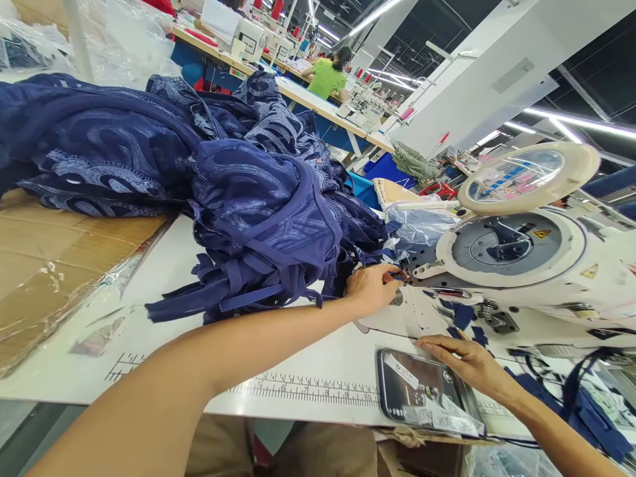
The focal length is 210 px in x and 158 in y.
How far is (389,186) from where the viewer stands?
0.807 metres

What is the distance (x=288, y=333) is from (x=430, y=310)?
353 millimetres

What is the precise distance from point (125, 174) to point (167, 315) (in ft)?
0.499

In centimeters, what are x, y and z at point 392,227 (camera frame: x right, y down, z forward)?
(17.2, -3.3, 52.1)

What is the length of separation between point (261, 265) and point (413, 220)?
469 millimetres

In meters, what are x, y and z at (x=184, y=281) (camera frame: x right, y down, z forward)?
(-0.148, 0.063, 0.215)

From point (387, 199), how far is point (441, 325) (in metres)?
0.485

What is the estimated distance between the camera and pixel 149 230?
0.228m

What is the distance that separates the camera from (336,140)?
1929mm

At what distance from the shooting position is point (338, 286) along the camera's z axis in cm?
35.7

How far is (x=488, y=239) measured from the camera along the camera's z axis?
0.922ft

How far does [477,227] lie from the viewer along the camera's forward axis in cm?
29.9

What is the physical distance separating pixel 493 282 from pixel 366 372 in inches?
7.88

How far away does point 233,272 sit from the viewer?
0.550ft

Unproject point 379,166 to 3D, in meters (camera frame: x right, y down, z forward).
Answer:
(0.694, -1.089, 2.522)

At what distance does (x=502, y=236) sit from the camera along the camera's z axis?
0.266m

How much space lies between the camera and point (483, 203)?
27.6cm

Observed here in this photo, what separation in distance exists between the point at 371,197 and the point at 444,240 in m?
0.583
